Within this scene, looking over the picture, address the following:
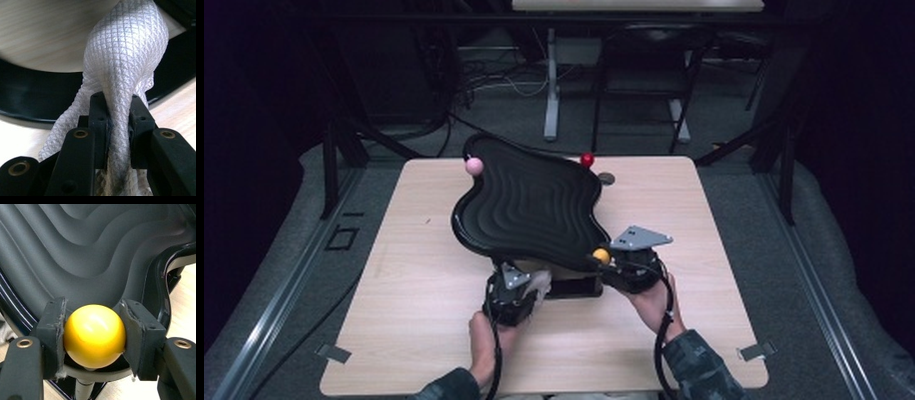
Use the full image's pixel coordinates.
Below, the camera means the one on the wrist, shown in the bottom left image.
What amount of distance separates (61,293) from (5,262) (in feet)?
0.158

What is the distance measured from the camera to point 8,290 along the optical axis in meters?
0.125

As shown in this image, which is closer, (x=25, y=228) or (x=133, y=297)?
(x=25, y=228)

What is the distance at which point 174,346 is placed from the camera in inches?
2.81

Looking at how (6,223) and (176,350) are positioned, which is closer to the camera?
(176,350)

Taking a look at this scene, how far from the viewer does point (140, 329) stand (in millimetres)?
79

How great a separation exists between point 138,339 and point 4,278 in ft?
0.330

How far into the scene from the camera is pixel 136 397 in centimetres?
20.9

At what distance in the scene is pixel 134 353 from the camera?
3.30 inches

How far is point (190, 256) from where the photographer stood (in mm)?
198

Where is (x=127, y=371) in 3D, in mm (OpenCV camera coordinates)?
(18, 43, 118)

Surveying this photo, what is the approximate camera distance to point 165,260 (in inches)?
7.24

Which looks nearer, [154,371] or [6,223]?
[154,371]

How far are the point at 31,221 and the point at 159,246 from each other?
0.136 meters

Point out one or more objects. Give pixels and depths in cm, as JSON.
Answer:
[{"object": "yellow ball", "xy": [94, 336], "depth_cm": 8.5}, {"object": "black wavy tray", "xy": [75, 254], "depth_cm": 16.4}]

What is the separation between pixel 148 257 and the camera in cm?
19.8

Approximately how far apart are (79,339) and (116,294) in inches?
3.48

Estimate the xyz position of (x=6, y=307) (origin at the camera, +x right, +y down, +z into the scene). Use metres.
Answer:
(-0.059, 0.004, 0.114)
